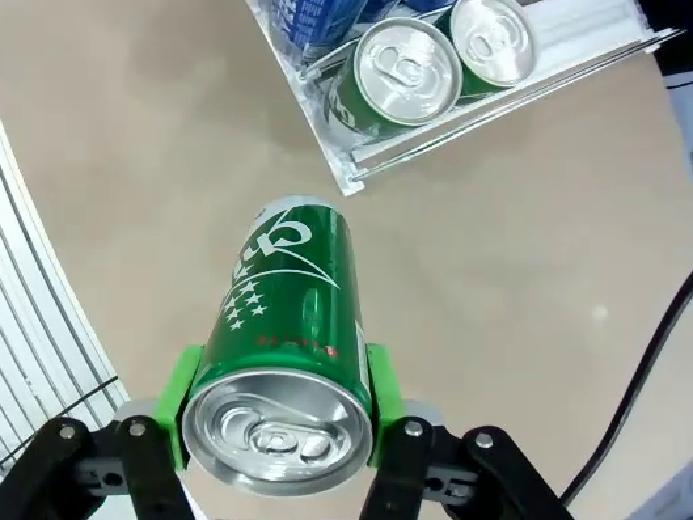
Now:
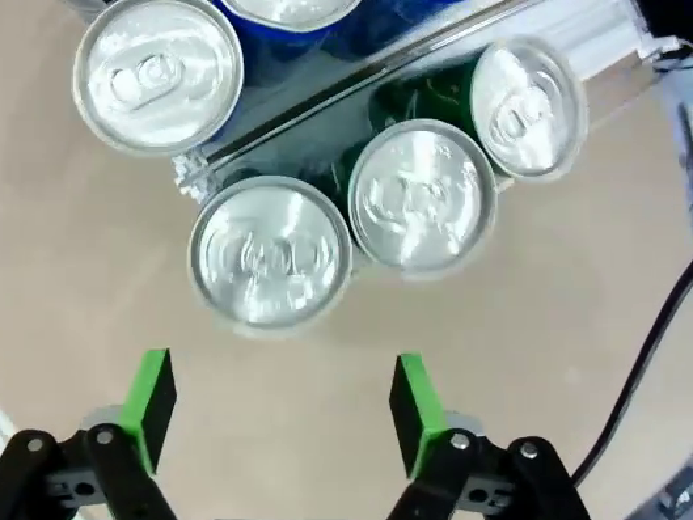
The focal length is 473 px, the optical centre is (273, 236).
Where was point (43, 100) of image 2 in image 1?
[178, 19]
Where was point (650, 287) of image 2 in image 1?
[661, 243]
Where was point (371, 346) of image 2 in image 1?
[431, 253]
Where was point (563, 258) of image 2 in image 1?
[587, 200]
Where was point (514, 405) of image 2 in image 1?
[550, 334]
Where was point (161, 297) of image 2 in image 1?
[258, 189]
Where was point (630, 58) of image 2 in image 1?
[634, 47]
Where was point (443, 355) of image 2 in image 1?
[490, 271]
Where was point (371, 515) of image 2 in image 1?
hidden
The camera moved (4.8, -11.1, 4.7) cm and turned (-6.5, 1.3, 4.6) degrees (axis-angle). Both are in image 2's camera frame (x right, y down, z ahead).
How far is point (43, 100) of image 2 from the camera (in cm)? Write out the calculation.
In image 1: (178, 19)
Lens distortion: too large to triangulate
Depth by eye ~ 26.3 cm
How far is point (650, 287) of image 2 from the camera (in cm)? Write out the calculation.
In image 1: (661, 243)
Lens distortion: too large to triangulate
Depth by eye ~ 32.4 cm
